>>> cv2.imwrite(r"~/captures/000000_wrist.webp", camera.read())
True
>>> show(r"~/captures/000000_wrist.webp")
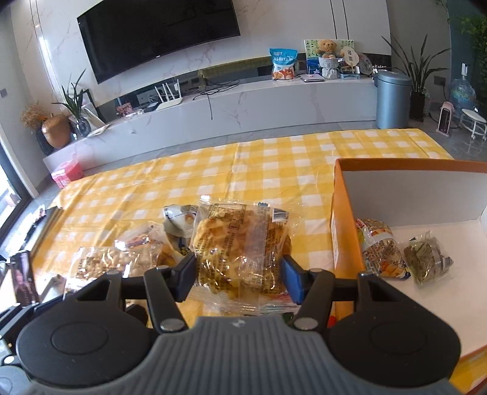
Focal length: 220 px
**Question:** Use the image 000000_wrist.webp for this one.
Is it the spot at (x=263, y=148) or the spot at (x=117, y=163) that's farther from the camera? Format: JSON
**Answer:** {"value": "spot at (x=117, y=163)"}

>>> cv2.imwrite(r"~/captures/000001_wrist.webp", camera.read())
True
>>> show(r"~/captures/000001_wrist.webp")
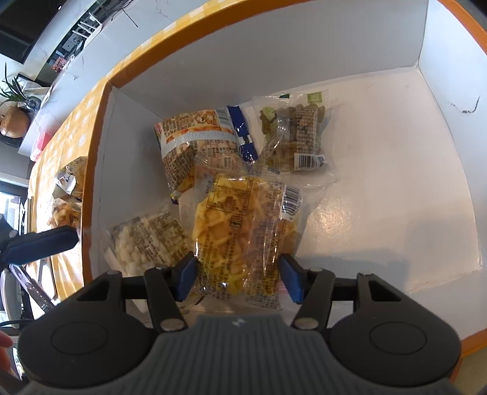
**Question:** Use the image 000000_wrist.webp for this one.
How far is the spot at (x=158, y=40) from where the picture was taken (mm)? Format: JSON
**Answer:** {"value_mm": 1244}

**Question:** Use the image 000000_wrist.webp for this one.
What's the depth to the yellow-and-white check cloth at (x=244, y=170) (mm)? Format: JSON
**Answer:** {"value_mm": 456}

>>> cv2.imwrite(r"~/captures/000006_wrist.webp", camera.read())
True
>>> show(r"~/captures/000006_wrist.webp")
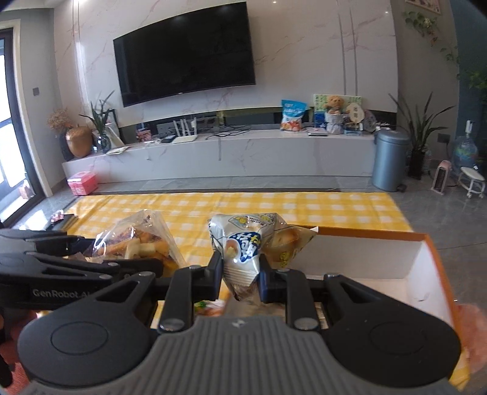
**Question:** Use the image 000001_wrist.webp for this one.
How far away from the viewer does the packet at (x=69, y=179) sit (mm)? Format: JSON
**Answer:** {"value_mm": 257}

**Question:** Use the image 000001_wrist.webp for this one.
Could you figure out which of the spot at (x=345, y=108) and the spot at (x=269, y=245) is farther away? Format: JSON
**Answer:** {"value": "spot at (x=345, y=108)"}

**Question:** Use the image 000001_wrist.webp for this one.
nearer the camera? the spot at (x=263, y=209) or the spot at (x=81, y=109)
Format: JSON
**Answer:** {"value": "spot at (x=263, y=209)"}

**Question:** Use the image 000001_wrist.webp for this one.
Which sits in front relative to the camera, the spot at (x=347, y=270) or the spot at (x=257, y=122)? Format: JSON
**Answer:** {"value": "spot at (x=347, y=270)"}

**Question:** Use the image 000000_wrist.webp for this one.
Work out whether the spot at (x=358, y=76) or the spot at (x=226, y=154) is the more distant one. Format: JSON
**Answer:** {"value": "spot at (x=358, y=76)"}

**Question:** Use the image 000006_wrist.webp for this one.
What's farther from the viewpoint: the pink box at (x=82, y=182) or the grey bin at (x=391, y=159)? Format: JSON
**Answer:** {"value": "pink box"}

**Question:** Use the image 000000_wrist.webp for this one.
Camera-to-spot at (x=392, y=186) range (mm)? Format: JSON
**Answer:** {"value_mm": 230}

